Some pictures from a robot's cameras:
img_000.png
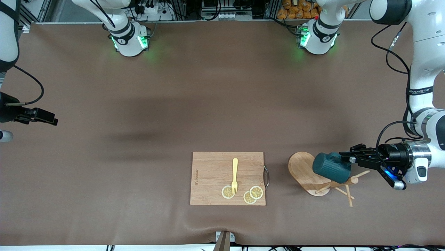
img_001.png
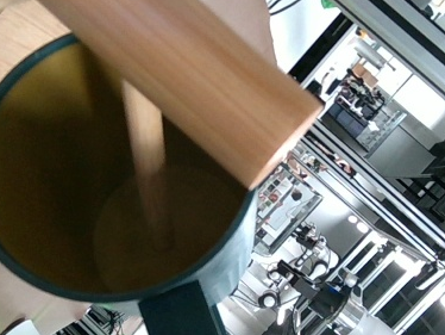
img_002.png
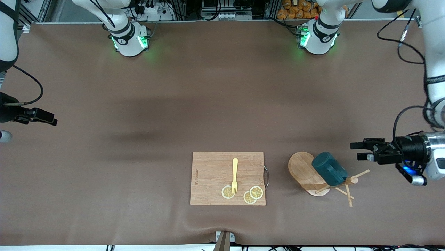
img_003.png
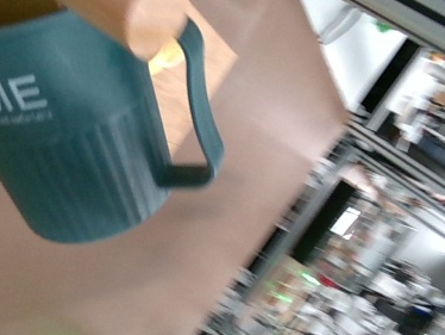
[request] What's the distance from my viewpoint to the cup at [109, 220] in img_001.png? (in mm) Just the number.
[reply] 184
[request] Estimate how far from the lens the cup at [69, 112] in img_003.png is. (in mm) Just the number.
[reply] 176
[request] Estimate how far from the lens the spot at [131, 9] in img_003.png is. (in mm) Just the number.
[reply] 127
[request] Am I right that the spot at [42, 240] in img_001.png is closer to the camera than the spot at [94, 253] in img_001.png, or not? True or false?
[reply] true
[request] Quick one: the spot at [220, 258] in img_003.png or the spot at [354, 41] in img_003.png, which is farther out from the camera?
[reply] spot at [220, 258] in img_003.png
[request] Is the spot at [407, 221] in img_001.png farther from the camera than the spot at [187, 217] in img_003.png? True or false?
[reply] true
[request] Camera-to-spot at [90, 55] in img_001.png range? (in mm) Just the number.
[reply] 139
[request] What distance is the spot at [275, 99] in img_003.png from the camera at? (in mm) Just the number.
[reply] 1053
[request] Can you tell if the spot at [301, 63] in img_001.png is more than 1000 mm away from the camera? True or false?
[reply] true
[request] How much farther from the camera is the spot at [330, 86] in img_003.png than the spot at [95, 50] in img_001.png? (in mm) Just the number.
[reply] 1208
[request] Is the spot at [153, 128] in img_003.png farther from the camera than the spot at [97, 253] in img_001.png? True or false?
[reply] true
